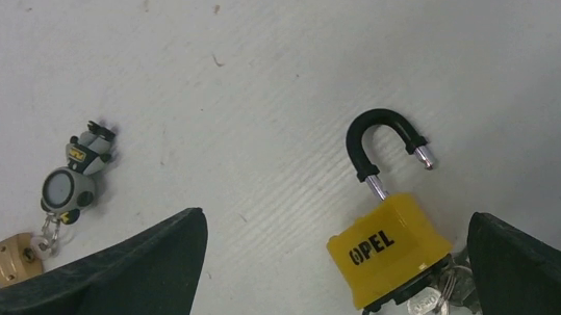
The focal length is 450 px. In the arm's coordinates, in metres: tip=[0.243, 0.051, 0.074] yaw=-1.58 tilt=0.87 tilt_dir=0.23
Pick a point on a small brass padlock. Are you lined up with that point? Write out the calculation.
Small brass padlock: pixel (16, 264)
Where the gripper would land, going straight down: (373, 199)
Offset right in the image ≈ -0.220 m
Offset up in the image ≈ -0.048 m
Image right, in the arm's axes = (cos(yaw), sin(yaw)) = (cos(-1.58), sin(-1.58)) = (-0.009, -1.000)
Image up, in the arm's axes = (-sin(yaw), cos(yaw)) = (1.000, -0.009)
Move = offset right * image right + offset up * image up = -0.220 * (-0.009, -1.000) + (-0.048) * (1.000, -0.009) = (-0.046, 0.220) m
Goal = tip + move = (0.243, 0.051) + (-0.046, 0.220) = (0.197, 0.271) m
Distance to move = sqrt((-0.046)^2 + 0.220^2) = 0.225 m
Lined up (within 0.02 m)? 0.225 >= 0.02, so no
